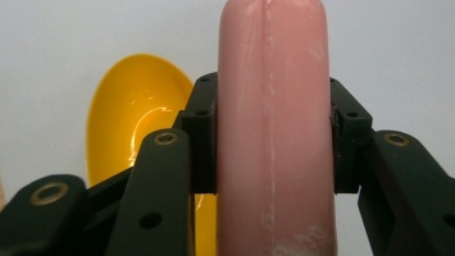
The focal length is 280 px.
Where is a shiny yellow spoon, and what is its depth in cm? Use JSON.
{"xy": [144, 88], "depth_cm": 18.1}
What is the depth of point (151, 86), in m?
0.181
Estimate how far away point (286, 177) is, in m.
0.074
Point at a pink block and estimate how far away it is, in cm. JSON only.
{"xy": [274, 137], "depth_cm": 7.6}
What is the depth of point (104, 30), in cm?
24.4
